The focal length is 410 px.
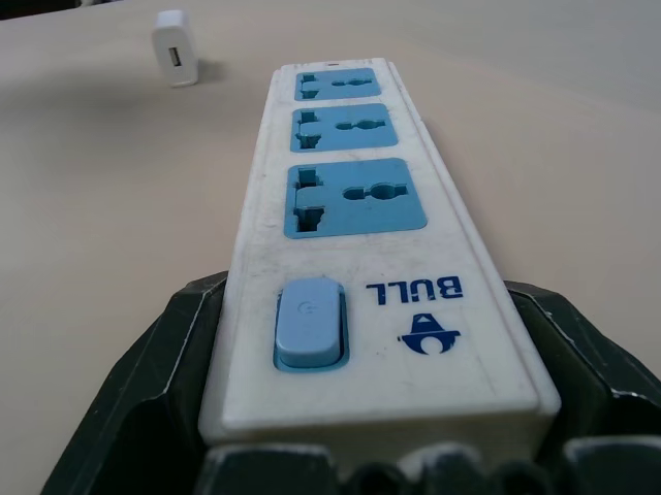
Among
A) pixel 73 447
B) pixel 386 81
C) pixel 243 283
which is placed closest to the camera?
pixel 73 447

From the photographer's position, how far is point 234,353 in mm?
68

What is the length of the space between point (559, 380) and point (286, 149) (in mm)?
90

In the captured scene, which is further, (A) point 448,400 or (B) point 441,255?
(B) point 441,255

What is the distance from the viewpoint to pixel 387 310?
0.238 ft

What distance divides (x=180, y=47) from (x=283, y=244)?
0.746ft

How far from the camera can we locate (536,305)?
74mm

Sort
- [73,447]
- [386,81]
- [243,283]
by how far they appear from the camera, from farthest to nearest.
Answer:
[386,81], [243,283], [73,447]

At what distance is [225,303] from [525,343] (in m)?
0.053

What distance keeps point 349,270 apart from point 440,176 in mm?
46

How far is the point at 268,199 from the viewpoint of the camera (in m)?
0.101

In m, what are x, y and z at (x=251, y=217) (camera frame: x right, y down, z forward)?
(-0.018, -0.007, 0.096)

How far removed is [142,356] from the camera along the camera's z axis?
0.207 ft

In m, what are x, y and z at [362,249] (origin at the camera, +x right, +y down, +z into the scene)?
(0.007, 0.001, 0.085)

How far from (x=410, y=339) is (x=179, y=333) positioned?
0.126ft

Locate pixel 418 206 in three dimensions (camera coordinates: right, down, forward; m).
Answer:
(0.022, -0.009, 0.096)

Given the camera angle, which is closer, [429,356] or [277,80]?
[429,356]

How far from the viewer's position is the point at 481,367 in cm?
6.4

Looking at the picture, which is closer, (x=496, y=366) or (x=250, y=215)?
(x=496, y=366)

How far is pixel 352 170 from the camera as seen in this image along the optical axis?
0.108 meters

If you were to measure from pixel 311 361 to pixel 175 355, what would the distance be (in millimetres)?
21

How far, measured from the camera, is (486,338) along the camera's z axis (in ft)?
0.220

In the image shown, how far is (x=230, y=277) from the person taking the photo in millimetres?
82
